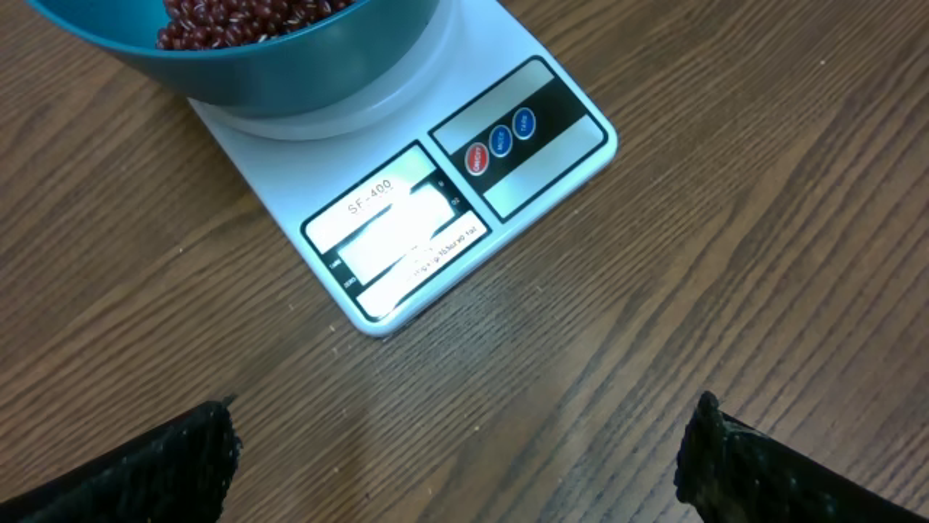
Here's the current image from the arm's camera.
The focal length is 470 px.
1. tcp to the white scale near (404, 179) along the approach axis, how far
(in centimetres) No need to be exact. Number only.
14
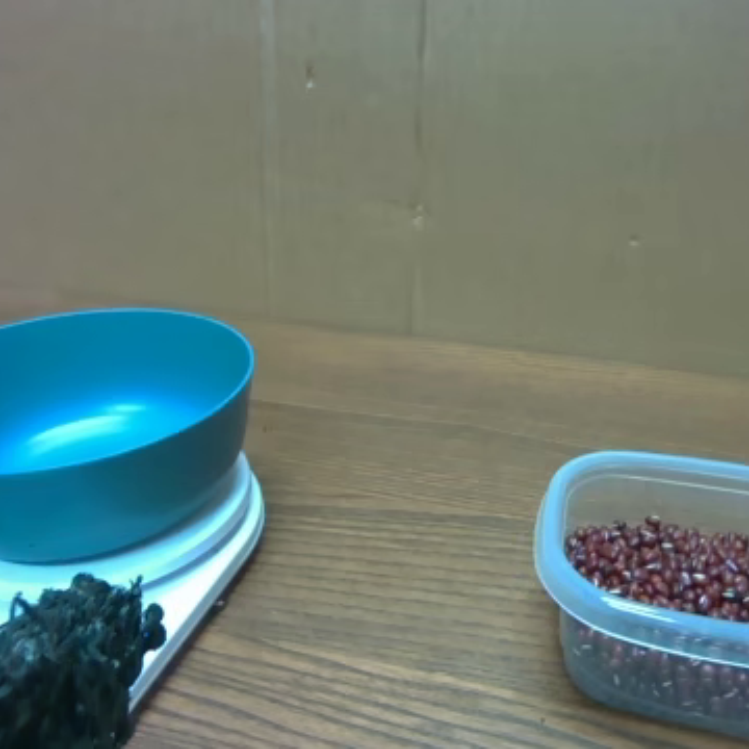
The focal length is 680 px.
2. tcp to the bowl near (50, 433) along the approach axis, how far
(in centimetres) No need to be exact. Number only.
25
